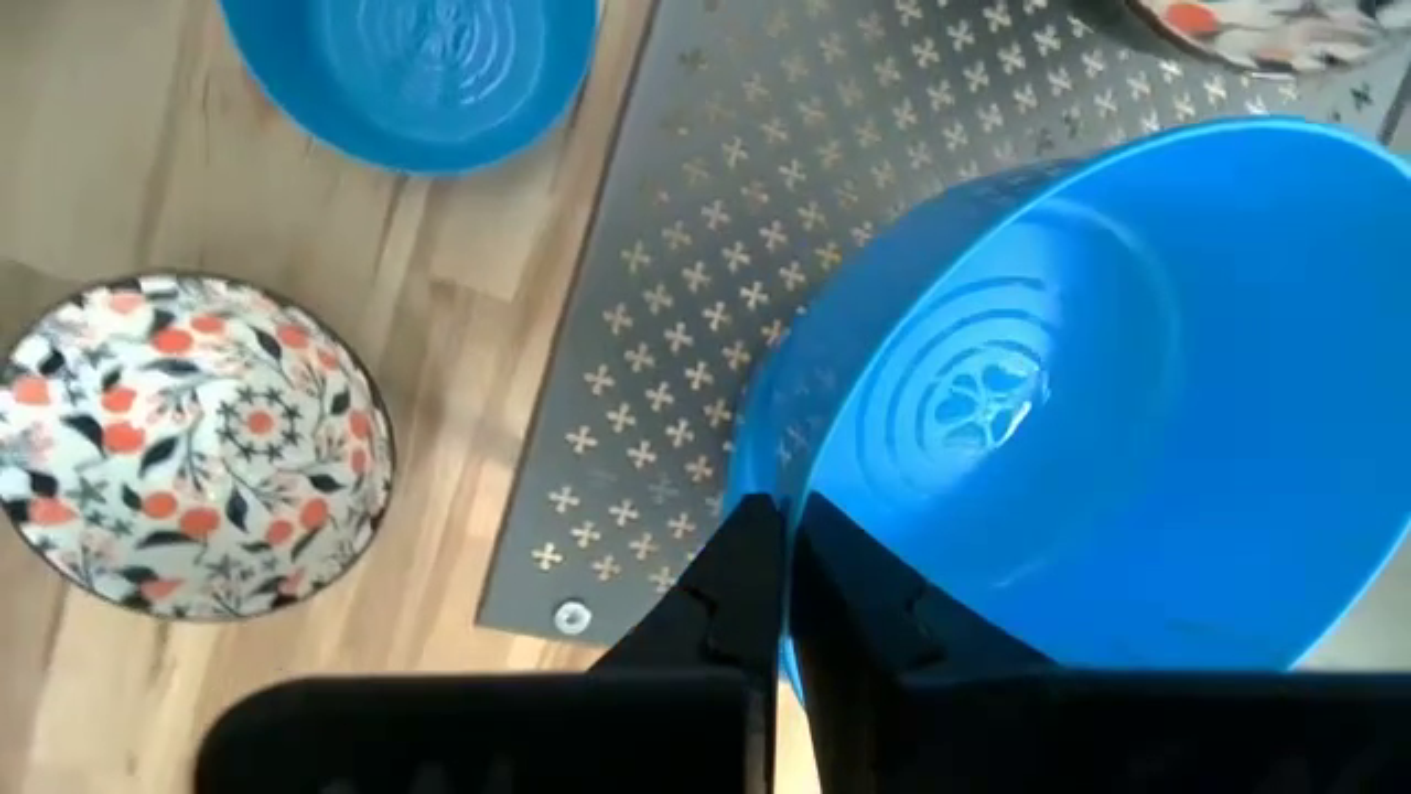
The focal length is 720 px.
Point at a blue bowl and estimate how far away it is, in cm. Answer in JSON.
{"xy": [428, 84], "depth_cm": 28.1}
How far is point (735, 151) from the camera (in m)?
0.178
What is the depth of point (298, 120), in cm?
24.0
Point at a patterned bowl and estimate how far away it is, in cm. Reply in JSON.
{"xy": [199, 459], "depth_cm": 27.4}
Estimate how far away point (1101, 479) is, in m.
0.162
